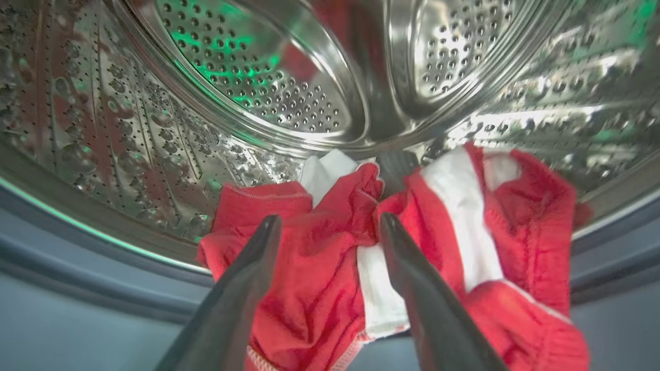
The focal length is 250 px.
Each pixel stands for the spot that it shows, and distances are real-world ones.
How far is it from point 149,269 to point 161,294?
1.8cm

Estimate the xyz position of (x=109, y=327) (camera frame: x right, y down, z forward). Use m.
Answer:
(-0.108, 0.062, 0.118)

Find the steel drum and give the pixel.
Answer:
(258, 77)

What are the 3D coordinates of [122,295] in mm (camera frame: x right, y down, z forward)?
(-110, 50, 129)

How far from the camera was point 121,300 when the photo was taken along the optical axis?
0.418ft

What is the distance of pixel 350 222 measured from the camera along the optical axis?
0.152 meters

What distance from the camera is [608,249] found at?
3.56 inches

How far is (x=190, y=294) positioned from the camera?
0.148 m

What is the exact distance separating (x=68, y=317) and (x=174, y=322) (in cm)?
4.6

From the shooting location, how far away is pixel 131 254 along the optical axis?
146 mm

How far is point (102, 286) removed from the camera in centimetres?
12.6

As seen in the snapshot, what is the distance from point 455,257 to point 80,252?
0.193 m

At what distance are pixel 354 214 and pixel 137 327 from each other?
0.428 ft

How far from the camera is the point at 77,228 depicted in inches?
5.37

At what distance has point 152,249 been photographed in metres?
0.156
